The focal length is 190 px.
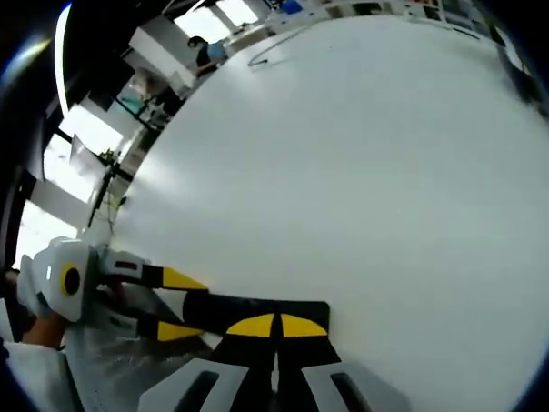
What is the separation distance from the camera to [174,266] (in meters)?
0.223

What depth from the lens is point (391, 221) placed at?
125 mm

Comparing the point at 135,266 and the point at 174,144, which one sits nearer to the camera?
the point at 135,266

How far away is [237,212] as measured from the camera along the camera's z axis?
0.684ft

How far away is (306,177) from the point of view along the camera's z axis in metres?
0.183

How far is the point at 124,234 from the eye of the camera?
16.03 inches

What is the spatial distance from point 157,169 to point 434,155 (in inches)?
22.46

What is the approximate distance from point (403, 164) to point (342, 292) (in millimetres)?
120

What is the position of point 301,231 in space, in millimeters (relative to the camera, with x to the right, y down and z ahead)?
(23, 21, 160)

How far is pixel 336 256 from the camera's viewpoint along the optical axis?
0.442 feet

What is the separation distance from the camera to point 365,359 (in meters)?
0.087

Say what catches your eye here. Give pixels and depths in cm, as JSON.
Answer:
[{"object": "remote", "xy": [255, 306], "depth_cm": 12.6}]

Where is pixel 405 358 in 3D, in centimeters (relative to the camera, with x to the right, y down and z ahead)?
(8.7, 9.8, 7.3)

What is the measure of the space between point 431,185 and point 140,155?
2.383 metres

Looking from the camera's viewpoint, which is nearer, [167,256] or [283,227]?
[283,227]

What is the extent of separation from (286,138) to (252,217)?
0.352 feet

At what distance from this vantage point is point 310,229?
15.6cm

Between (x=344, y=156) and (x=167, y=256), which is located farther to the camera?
(x=167, y=256)
